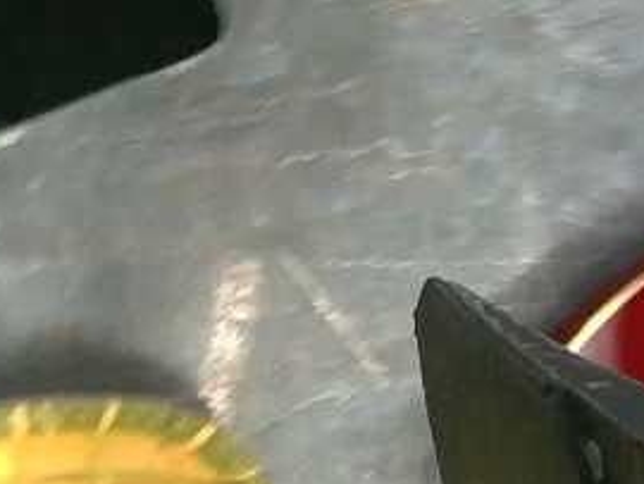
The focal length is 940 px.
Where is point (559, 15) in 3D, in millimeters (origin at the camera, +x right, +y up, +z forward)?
(88, 86, 367)

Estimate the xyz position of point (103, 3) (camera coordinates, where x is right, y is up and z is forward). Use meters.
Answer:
(-0.072, 0.079, 0.298)

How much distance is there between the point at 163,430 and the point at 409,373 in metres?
0.107

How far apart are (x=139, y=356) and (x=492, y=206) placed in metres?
0.145

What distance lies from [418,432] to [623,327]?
0.092 metres

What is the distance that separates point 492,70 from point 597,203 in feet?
0.230

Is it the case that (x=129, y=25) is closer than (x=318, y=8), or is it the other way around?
(x=129, y=25)

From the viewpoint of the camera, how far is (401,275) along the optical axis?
36.0 centimetres

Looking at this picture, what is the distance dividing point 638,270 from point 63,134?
227 mm

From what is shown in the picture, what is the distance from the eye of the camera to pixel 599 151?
38.2 centimetres

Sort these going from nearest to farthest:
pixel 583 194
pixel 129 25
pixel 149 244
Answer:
1. pixel 129 25
2. pixel 149 244
3. pixel 583 194

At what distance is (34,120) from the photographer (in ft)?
0.991

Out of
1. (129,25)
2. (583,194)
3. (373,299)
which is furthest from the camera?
(583,194)

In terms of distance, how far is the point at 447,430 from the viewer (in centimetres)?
14.2

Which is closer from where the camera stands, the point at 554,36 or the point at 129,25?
the point at 129,25

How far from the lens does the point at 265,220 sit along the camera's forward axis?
0.337 m

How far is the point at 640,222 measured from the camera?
0.394 metres

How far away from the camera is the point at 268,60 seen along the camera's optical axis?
0.329 meters

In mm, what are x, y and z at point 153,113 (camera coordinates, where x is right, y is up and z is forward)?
(-58, 44, 317)

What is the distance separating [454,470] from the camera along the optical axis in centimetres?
13.8

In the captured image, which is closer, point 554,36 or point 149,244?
point 149,244

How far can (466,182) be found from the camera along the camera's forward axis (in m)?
0.364

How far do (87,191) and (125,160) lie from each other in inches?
0.67
